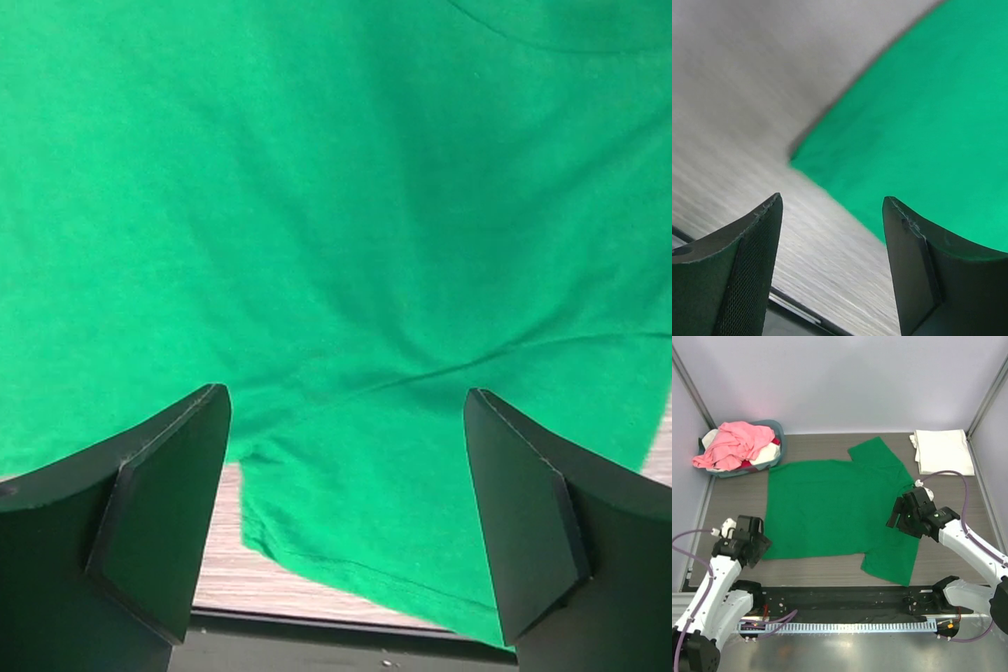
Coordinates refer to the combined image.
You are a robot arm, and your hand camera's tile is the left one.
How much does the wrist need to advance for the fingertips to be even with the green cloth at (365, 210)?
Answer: Approximately 3.6 inches.
